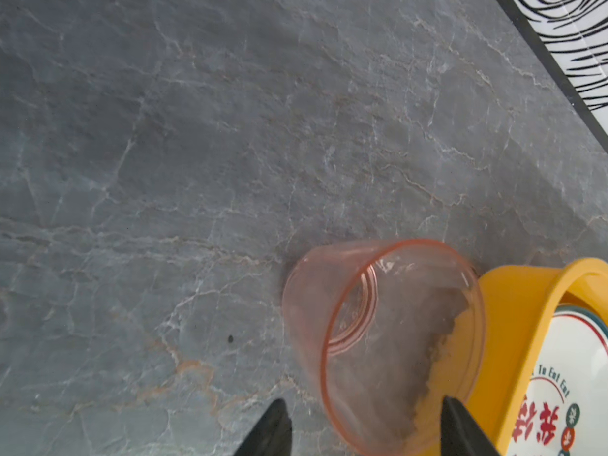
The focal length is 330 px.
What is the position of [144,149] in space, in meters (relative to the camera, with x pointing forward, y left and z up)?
(0.156, 0.065, 0.031)

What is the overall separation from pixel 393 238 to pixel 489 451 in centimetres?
14.1

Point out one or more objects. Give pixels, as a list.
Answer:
- pinkish cup (384, 349)

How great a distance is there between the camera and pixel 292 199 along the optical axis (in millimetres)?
178

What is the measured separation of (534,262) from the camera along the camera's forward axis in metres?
0.249

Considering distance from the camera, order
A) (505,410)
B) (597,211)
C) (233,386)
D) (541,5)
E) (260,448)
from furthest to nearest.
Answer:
(597,211), (541,5), (233,386), (505,410), (260,448)

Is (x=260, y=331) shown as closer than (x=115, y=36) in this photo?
No

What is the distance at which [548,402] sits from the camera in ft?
0.720

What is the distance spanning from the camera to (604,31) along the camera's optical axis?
0.784 feet

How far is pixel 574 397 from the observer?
0.229m

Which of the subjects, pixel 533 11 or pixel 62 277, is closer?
pixel 62 277

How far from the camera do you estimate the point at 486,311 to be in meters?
0.183

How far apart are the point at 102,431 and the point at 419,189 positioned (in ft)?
0.635

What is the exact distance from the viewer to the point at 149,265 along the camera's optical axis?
6.26 inches

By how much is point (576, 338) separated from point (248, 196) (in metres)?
0.251

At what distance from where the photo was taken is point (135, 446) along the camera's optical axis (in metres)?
0.161

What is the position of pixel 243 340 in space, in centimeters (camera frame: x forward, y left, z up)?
(17.3, 2.8, -5.2)

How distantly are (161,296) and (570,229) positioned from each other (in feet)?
1.072
